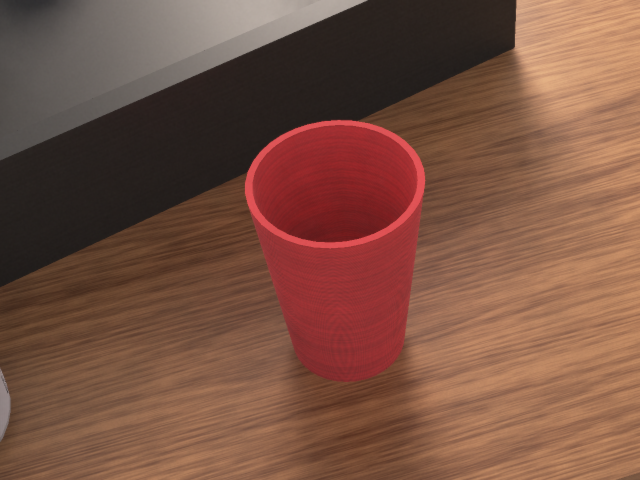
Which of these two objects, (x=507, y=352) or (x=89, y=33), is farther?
(x=89, y=33)

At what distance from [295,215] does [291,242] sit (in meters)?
0.067

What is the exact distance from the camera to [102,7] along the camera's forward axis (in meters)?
0.823

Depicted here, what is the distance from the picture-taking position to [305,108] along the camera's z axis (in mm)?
718

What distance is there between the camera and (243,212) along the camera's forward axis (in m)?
0.705

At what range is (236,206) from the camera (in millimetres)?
709

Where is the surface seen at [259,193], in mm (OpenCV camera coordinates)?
(-25, -19, 585)

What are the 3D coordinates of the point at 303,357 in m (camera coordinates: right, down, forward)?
(-0.007, 0.053, 0.629)

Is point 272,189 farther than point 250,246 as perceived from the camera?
No

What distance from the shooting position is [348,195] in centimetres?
62.0

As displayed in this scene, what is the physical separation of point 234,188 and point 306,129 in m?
0.130

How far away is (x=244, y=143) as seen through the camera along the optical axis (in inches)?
27.96

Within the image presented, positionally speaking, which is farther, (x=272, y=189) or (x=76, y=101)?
(x=76, y=101)

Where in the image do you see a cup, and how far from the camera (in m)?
[340,203], 0.623 m

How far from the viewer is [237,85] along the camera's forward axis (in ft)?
2.239

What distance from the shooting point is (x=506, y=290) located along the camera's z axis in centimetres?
65.9

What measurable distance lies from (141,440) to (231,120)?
0.171 m

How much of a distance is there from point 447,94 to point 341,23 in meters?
0.088
